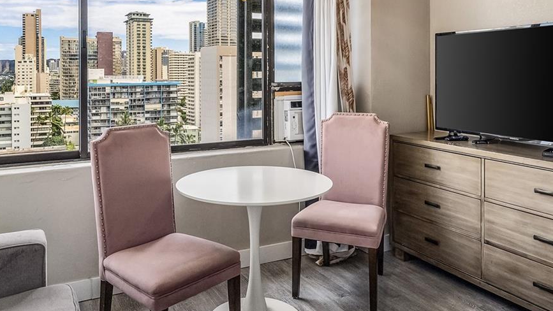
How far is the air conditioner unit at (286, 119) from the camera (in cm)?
373.0
